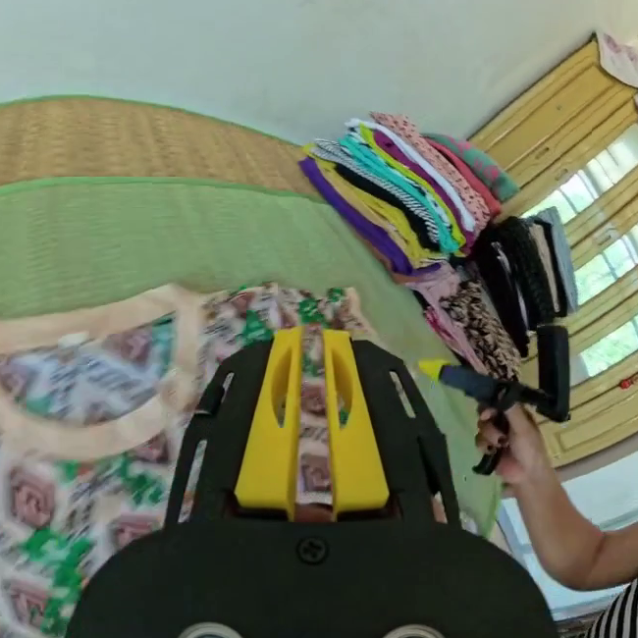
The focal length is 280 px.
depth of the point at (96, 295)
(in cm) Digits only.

26.0

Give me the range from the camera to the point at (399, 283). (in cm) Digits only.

78.5

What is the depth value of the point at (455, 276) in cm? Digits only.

101.3

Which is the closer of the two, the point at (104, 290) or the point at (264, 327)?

point at (104, 290)

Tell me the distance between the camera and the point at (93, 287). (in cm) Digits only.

26.2

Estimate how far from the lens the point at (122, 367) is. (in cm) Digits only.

24.7

